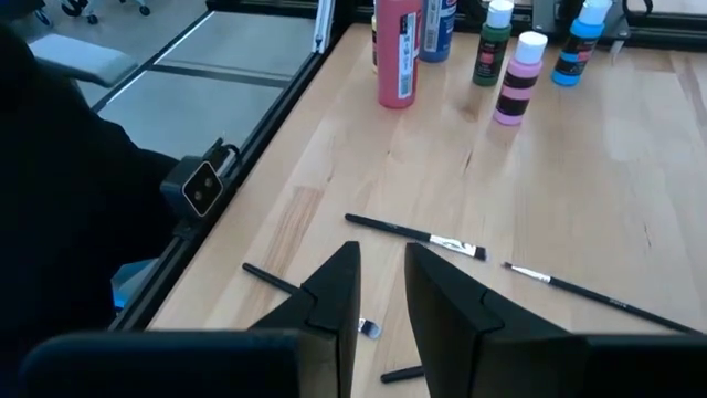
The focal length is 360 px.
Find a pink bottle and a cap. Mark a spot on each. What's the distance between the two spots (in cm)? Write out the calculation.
Pink bottle: pixel (526, 62), depth ≈ 36.7 cm
Cap: pixel (531, 40), depth ≈ 35.7 cm
Difference across the image ≈ 1.9 cm
Depth difference = 36.7 - 35.7 = 1.0 cm
Total distance = √(difference across the image² + depth difference²) = √(1.9² + 1.0²) = 2.1 cm
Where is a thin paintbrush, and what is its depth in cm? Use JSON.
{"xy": [450, 243], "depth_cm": 32.7}
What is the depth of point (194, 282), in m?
0.324
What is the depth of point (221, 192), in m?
0.372
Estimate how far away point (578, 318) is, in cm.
27.9
